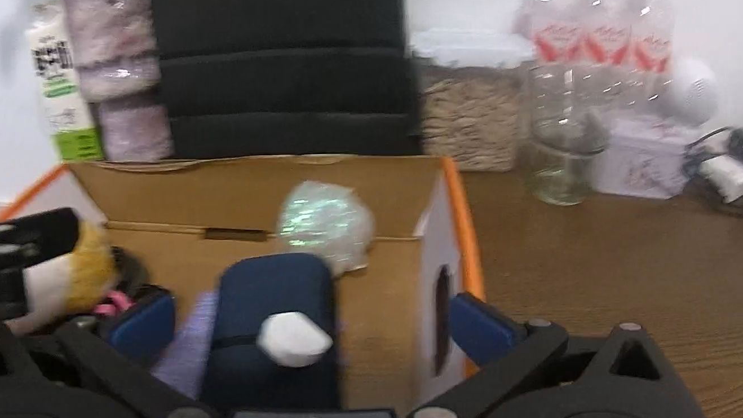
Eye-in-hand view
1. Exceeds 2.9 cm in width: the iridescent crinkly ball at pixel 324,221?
yes
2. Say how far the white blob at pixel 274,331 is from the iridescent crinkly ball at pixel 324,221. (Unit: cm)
8.5 cm
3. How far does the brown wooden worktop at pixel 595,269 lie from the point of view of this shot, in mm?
254 mm
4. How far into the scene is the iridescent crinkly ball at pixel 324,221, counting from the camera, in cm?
25.1 cm
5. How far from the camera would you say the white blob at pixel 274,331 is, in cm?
18.5 cm
